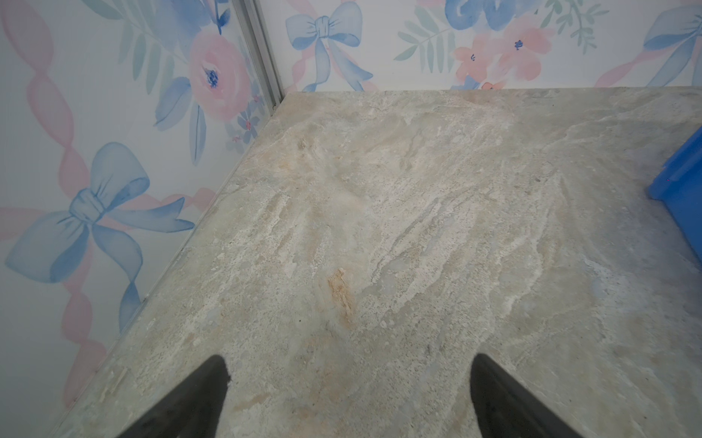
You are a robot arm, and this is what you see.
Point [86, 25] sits 9.5 in from the camera.
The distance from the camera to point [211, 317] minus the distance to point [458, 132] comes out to -5.4 in.
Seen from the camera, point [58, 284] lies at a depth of 9.3 in.
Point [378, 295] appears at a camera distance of 9.6 in.
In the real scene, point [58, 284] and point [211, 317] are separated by 5.6 in, point to point.
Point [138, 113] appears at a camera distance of 11.6 in.
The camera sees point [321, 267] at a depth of 10.6 in.
